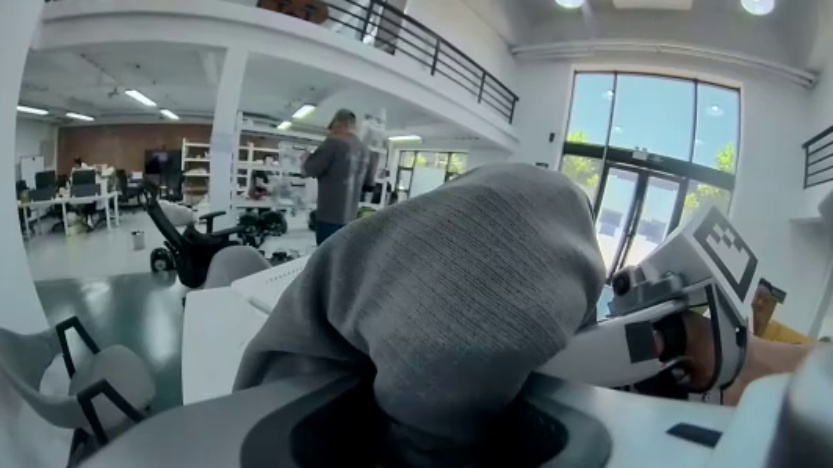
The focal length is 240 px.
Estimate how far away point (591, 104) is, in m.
4.139
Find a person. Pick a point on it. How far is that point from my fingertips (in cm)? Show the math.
Where the fingertips would meet: at (443, 355), depth ≈ 11.0 cm
Person: at (340, 171), depth ≈ 161.2 cm
Forward = object depth - fingertip depth = 161.2 - 11.0 = 150.2 cm
Right of the fingertips ≈ -62.8 cm
Down from the fingertips ≈ -59.5 cm
Distance = √(forward² + right² + down²) = √(150.2² + (-62.8)² + (-59.5)²) = 173.3 cm
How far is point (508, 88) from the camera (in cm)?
474.3
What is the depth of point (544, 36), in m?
3.988
